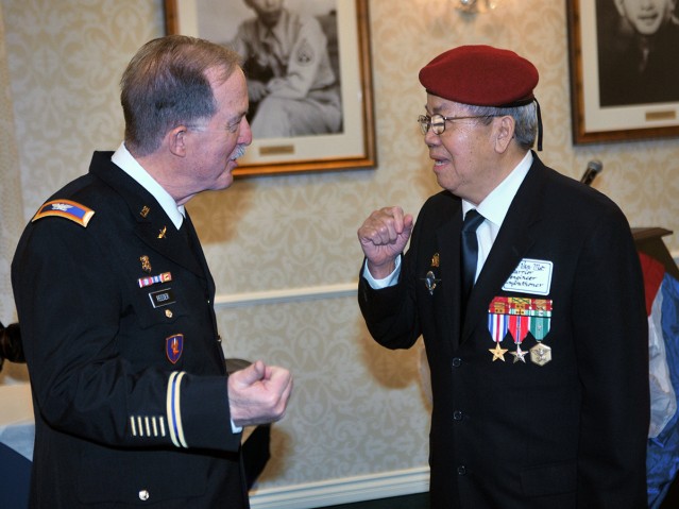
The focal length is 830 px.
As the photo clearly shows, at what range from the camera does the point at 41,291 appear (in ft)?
5.02

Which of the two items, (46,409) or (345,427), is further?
(345,427)

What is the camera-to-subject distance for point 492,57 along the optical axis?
204 cm

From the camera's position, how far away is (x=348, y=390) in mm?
3957

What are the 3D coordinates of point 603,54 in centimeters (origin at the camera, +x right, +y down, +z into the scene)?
(126, -95, 395)

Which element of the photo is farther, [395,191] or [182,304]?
[395,191]

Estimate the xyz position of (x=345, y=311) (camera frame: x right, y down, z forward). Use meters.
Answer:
(0.03, 0.27, 3.91)

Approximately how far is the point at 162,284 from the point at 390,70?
93.4 inches

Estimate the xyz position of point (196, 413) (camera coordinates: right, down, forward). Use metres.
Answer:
(-0.26, 0.29, 1.51)

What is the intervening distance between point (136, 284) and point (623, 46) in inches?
121

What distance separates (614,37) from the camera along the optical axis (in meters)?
3.95

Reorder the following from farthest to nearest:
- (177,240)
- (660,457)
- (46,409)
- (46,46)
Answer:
(46,46) > (660,457) > (177,240) > (46,409)

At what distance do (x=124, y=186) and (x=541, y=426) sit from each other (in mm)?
1100

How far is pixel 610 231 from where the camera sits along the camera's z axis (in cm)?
188

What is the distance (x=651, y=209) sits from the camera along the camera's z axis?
4.18 metres

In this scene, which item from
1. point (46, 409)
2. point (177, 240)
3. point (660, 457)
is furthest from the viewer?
point (660, 457)

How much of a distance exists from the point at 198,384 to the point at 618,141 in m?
3.14

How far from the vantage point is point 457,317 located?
6.70 feet

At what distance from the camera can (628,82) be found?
4.00m

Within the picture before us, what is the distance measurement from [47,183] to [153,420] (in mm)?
2350

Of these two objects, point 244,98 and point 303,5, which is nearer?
point 244,98

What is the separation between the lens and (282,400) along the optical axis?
4.82 feet

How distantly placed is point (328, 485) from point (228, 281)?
109 cm
